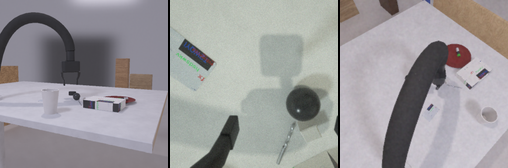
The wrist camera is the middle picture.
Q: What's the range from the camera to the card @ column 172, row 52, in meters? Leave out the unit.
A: 0.176
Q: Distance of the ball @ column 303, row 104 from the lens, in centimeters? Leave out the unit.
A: 13.6
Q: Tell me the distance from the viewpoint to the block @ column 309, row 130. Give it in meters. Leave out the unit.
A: 0.166
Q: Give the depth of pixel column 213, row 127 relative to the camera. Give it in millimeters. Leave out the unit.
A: 214
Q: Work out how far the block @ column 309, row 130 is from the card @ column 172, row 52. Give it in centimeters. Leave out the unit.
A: 20.0
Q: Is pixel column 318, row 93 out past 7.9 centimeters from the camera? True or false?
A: True.
